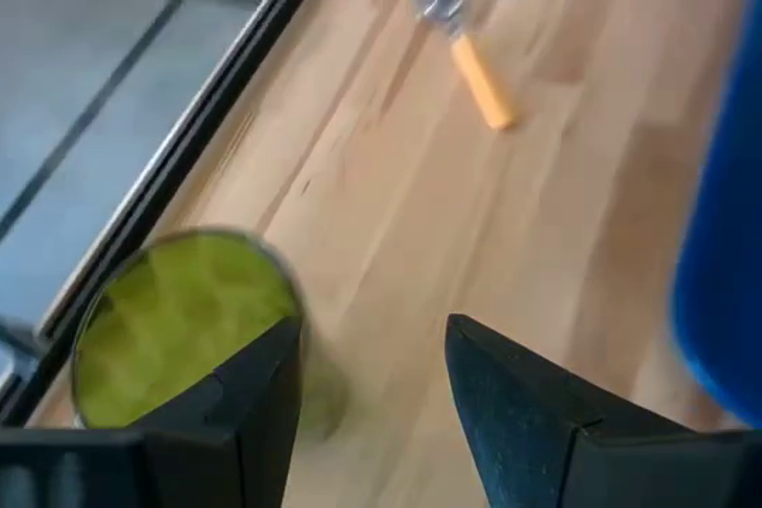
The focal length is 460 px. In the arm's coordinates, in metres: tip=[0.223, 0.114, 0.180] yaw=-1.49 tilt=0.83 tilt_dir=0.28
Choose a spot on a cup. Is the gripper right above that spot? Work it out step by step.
Cup: at (174, 332)
Going straight down, the gripper lands at: (425, 427)
Gap right in the image ~ -0.095 m
Gap up in the image ~ 0.026 m
Image right, in the arm's axes = (cos(yaw), sin(yaw)) = (cos(-1.49), sin(-1.49)) = (0.081, -0.997)
Image up, in the arm's axes = (-sin(yaw), cos(yaw)) = (0.997, 0.081)
Move = gap right * image right + gap up * image up = -0.095 * (0.081, -0.997) + 0.026 * (0.997, 0.081) = (0.018, 0.097) m
Target = tip + move = (0.223, 0.114) + (0.018, 0.097) = (0.241, 0.211) m
Length of the move = sqrt(0.018**2 + 0.097**2) = 0.099 m
Lined up (within 0.02 m)? 0.099 >= 0.02, so no
